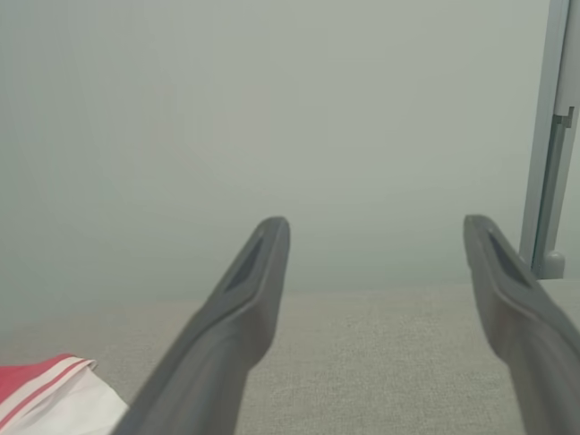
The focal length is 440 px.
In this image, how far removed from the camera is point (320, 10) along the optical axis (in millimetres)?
592

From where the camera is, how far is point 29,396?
33.6 cm

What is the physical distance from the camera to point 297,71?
24.63 inches

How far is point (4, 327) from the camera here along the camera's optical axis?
2.658 ft

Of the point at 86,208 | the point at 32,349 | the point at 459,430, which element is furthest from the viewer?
the point at 86,208

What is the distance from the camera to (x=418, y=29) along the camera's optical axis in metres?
0.590

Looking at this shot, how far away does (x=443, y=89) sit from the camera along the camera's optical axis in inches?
24.27

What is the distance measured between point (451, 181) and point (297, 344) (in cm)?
41.3

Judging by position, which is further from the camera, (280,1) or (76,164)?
(76,164)

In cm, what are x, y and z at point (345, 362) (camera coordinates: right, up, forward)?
(4.5, -11.5, 35.1)

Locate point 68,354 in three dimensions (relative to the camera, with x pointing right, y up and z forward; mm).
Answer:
(-177, -112, 407)

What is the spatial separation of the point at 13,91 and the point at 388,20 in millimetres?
515

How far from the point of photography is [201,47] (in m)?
0.624

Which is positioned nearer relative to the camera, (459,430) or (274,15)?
(459,430)

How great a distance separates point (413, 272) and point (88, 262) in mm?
516

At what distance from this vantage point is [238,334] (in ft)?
0.268

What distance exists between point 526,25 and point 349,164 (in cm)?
33.3

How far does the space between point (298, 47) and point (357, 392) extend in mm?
468

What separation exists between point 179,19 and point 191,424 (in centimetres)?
63.2

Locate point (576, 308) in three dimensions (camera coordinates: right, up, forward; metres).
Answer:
(0.270, -0.088, 0.374)

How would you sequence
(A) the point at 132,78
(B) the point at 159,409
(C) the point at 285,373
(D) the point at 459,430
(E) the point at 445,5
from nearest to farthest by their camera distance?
1. (B) the point at 159,409
2. (D) the point at 459,430
3. (C) the point at 285,373
4. (E) the point at 445,5
5. (A) the point at 132,78

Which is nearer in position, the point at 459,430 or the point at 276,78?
the point at 459,430

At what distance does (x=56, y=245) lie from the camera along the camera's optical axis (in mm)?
749
